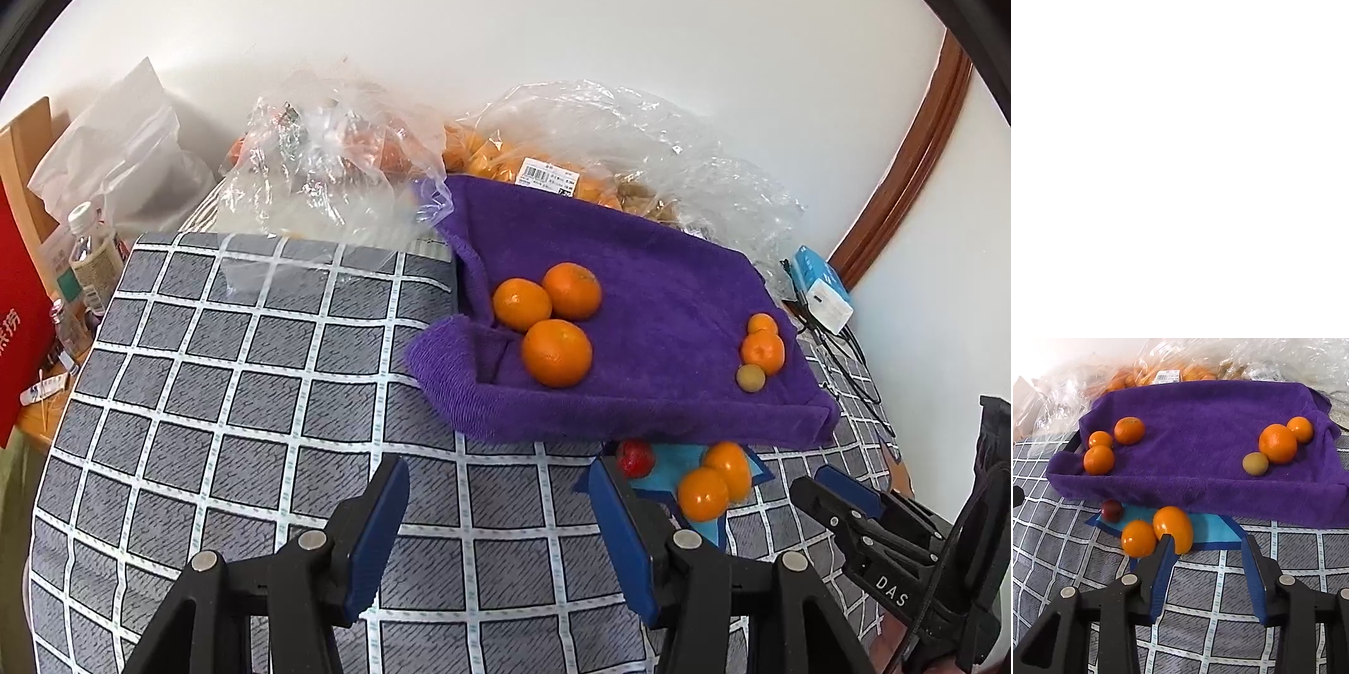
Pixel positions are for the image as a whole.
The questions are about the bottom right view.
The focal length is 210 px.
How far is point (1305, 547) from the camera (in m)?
0.16
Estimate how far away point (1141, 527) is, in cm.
16.3
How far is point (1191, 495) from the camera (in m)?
0.18
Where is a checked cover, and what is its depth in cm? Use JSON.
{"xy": [1305, 562], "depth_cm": 15.3}
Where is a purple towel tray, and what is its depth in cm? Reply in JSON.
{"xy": [1190, 491], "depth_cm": 17.4}
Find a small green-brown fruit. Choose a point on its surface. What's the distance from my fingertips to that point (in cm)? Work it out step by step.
Where the fingertips would meet: at (1209, 545), depth: about 12.9 cm
Small green-brown fruit: at (1256, 463), depth: about 19.8 cm
Ahead = object depth - fingertip depth = 19.8 - 12.9 = 6.9 cm
Right of the fingertips: about 4.6 cm
Down from the fingertips: about -6.0 cm
Straight-line distance = sqrt(ahead^2 + right^2 + down^2) = sqrt(6.9^2 + 4.6^2 + (-6.0)^2) = 10.2 cm
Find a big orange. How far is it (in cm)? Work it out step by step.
Location: (1174, 528)
Opposite edges: (1155, 513), (1193, 542)
Size in pixels = sqrt((1193 - 1155)^2 + (542 - 513)^2) = 48 px
Actual size: about 3.9 cm
Depth = focal length * actual size / size in pixels = 210 * 3.9 / 48 = 17.1 cm
